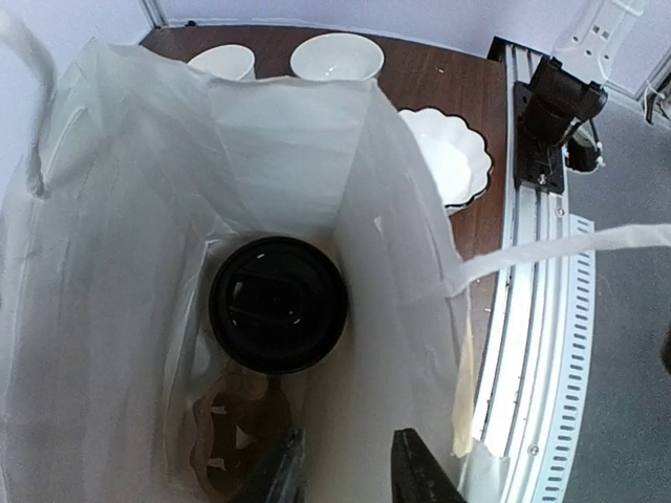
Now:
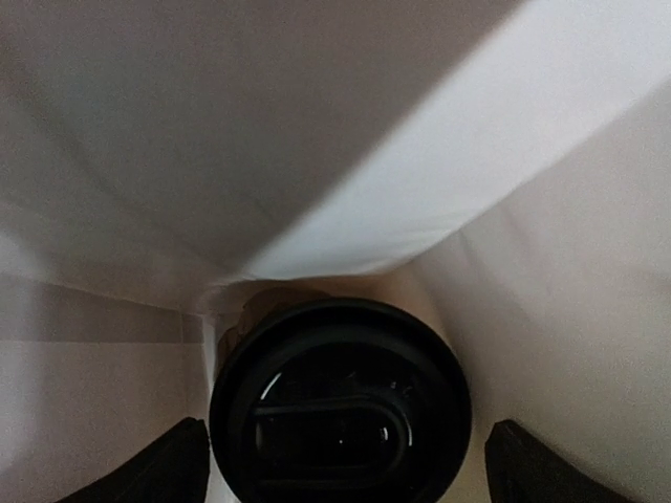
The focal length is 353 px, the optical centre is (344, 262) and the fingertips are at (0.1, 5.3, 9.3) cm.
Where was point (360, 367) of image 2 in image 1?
[293, 266]
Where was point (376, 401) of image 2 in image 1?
[297, 282]
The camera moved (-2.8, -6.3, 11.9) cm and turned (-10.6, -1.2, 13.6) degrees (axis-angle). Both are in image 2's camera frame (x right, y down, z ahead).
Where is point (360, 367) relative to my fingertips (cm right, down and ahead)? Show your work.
Same point in image 1: (293, 266)
Lens distortion: small
With the camera's turn undone = (293, 266) rotated by (10.6, 1.2, -13.6) degrees = (295, 212)
Disparity in y = 212 − 367 = -155 px
Pixels from centre = 212 − 262 = -50 px
Depth = (focal length × move down − pixels from centre × move ahead) / disparity = (353 × (-6.3) − (-50) × 11.9) / (-155) = (-2223.9 − (-595)) / (-155) = -1628.9 / (-155) = 10.5 cm
Right of the camera = (x − centre x) × depth / focal length = (360 − 344) × 10.5 / 353 = 0.5 cm
Down from the camera = (y − centre y) × depth / focal length = (367 − 262) × 10.5 / 353 = 3.1 cm
From the fingertips = (right, down, depth) − fingertips = (0.5, 3.1, 10.5) − (0.1, 5.3, 9.3) = (0.4, -2.2, 1.2) cm
If I closed now, would that point be between the fingertips? no
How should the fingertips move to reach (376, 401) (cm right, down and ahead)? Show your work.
Same point in image 1: (297, 282)
Lens distortion: small
With the camera's turn undone = (297, 282) rotated by (10.6, 1.2, -13.6) degrees = (303, 227)
Disparity in y = 227 − 401 = -174 px
Pixels from centre = 227 − 262 = -35 px
Depth = (focal length × move down − pixels from centre × move ahead) / disparity = (353 × (-6.3) − (-35) × 11.9) / (-174) = (-2223.9 − (-416.5)) / (-174) = -1807.4 / (-174) = 10.4 cm
Right of the camera ≈ 1.0 cm
Down from the camera ≈ 4.3 cm
From the fingertips = (right, down, depth) − fingertips = (1.0, 4.3, 10.4) − (0.1, 5.3, 9.3) = (0.9, -1.0, 1.1) cm
If I closed now, would that point be between the fingertips? maybe
